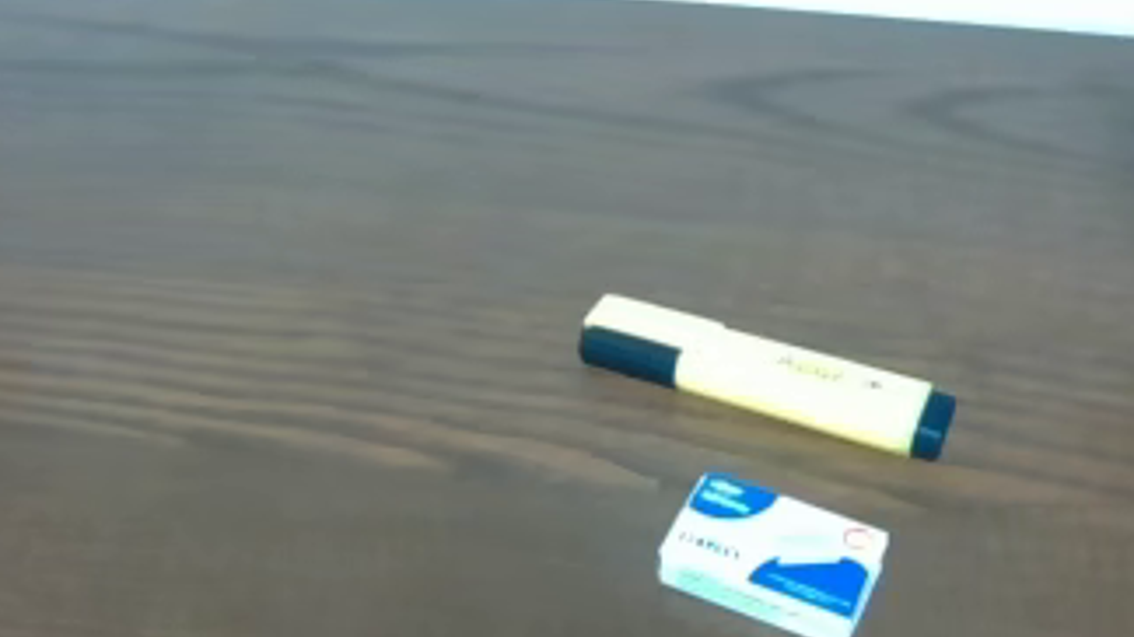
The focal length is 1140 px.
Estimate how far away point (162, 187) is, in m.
0.431
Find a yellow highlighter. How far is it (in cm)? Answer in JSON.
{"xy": [869, 407], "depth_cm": 33.6}
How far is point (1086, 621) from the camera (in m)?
0.297
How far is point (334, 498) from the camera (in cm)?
31.6
